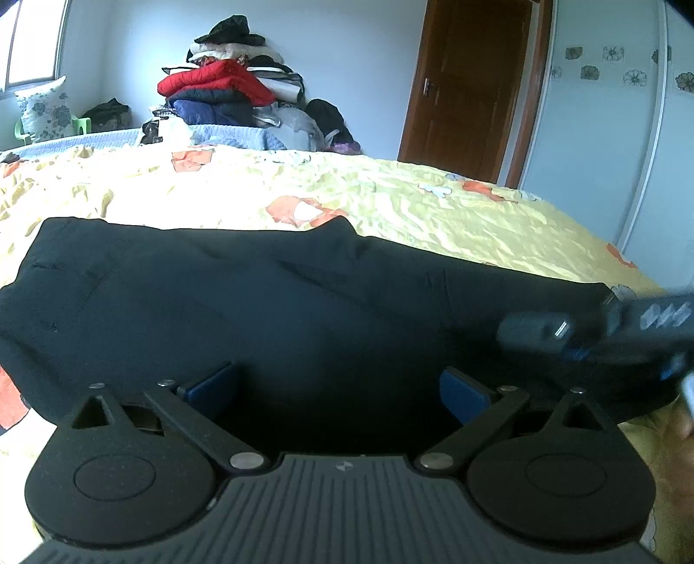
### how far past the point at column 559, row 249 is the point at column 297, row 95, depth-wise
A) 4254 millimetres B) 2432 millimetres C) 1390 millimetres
C)

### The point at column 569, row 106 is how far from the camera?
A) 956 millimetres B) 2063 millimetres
A)

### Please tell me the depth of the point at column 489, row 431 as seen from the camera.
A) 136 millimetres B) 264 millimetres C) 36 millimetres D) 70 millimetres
D)

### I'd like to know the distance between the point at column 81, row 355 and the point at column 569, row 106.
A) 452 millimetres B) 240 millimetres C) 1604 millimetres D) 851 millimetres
C)

